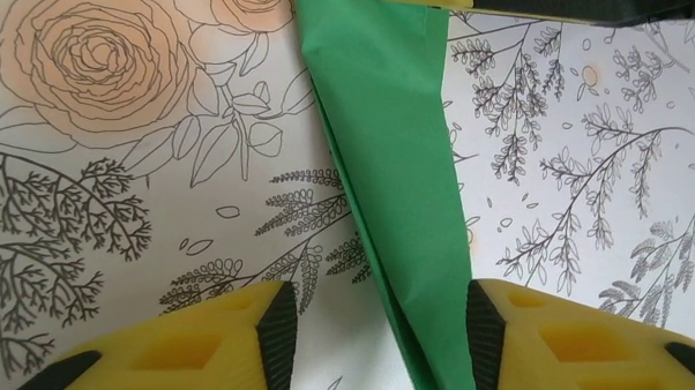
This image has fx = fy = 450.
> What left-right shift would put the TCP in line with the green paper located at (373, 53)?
0.2cm left
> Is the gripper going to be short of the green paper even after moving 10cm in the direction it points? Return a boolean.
false
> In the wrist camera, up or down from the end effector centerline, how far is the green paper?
3.7cm up
